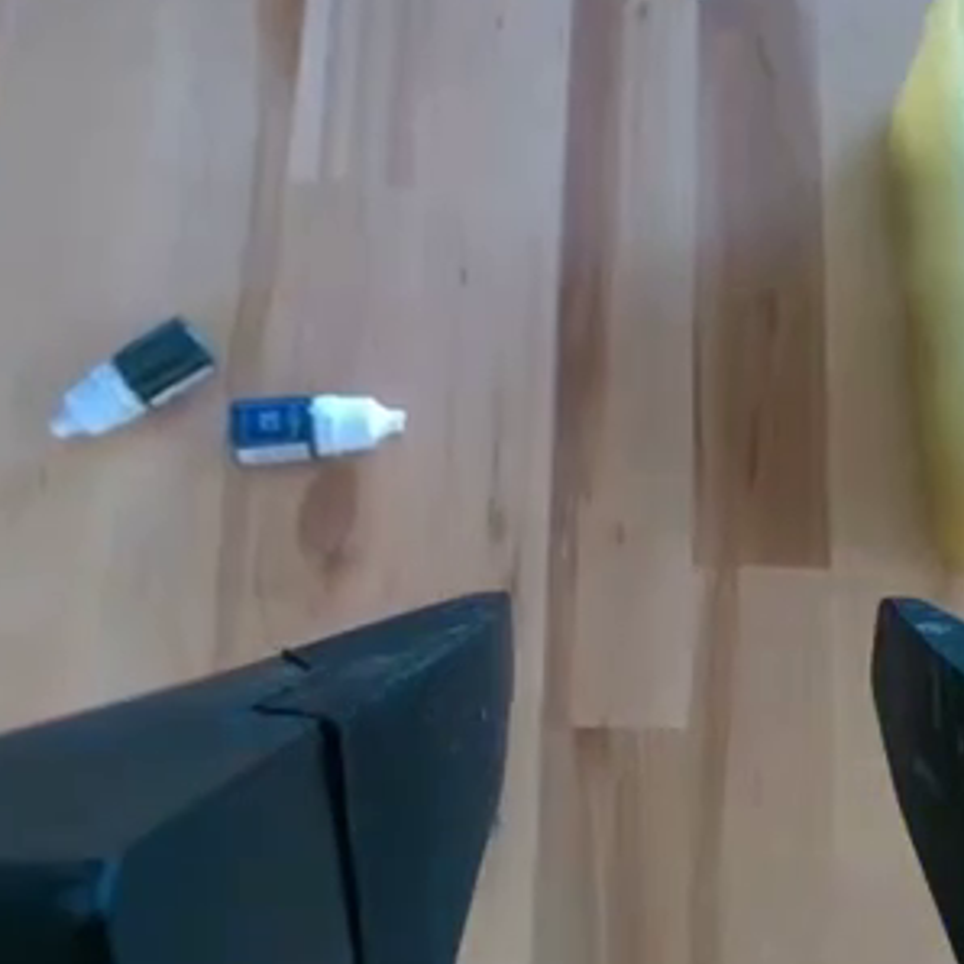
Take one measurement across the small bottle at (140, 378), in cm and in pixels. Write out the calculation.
Real size ~ 4.9 cm
Opposite edges: (54, 436), (199, 339)
Size in the image = sqrt((199 - 54)**2 + (436 - 339)**2) = 174 px
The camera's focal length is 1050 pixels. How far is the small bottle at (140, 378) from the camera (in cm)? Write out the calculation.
Distance = focal length * real size / size in the image = 1050 * 4.9 / 174 = 29.6 cm
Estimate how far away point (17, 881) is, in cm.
3.5
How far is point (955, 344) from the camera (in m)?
0.303
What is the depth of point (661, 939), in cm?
29.5
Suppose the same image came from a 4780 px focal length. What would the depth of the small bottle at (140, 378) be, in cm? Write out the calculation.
Distance = focal length * real size / size in the image = 4780 * 4.9 / 174 = 134.6 cm
